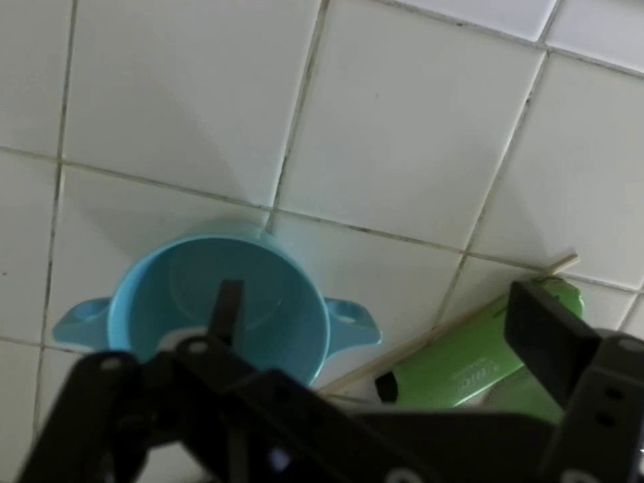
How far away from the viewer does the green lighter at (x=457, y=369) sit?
~11.2 in
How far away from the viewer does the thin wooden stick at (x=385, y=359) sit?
~11.8 in
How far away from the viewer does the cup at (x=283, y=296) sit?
~10.7 in
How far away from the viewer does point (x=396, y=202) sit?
~10.4 in
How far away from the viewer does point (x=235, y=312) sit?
~5.2 in
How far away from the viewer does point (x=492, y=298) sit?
~11.5 in
